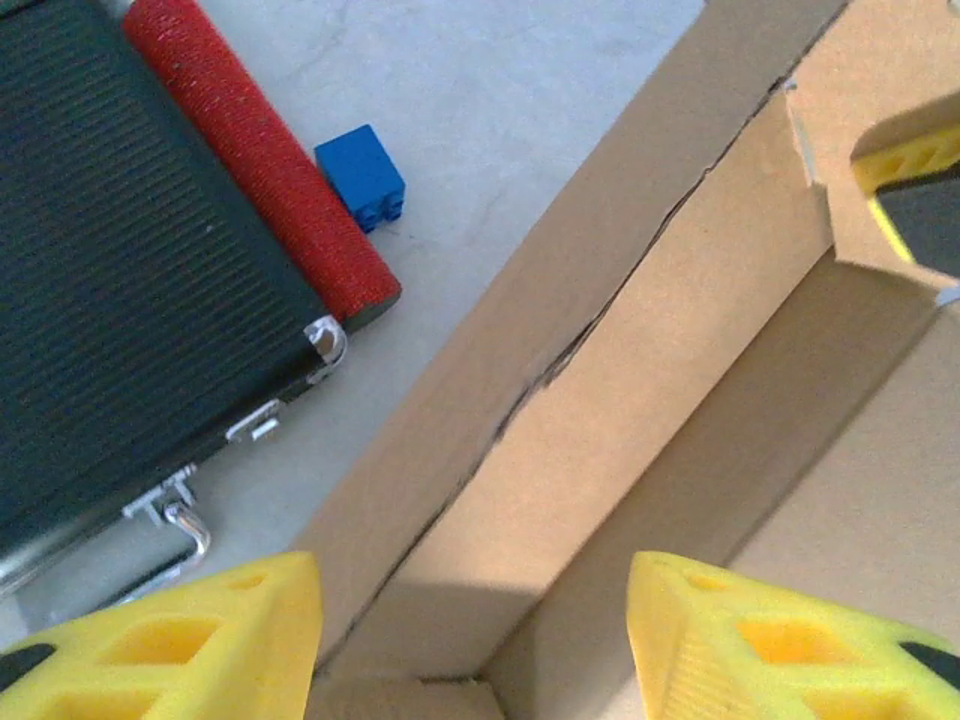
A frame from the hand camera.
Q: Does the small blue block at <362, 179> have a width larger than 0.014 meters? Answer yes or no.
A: yes
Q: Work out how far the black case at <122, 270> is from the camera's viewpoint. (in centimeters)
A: 23.4 centimeters
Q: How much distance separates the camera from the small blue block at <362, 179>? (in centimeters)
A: 29.4 centimeters
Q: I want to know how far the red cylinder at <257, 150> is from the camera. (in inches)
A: 11.0 inches
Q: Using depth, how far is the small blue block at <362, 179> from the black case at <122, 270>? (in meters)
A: 0.118 meters
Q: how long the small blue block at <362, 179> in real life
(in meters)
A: 0.049 meters
